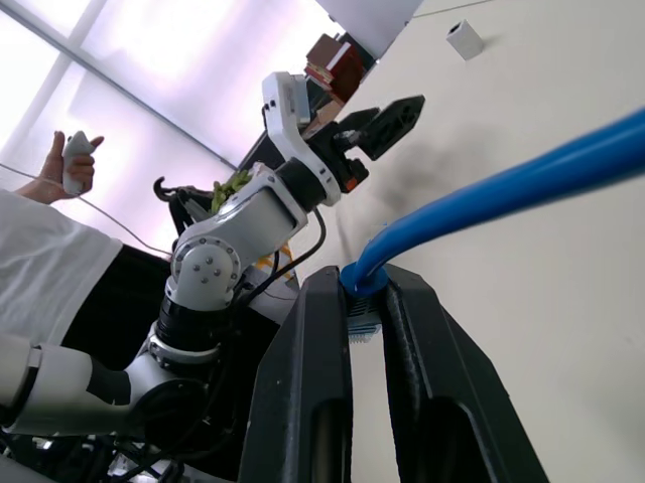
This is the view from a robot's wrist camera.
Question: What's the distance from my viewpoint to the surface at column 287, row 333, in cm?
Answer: 6.9 centimeters

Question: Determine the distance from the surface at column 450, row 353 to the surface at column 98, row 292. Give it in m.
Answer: 0.837 meters

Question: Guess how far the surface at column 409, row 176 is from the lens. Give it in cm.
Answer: 38.5 centimeters

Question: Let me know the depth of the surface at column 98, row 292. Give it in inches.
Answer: 30.2 inches

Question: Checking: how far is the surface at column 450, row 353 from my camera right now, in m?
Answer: 0.064 meters

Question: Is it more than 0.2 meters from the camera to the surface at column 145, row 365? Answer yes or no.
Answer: Yes

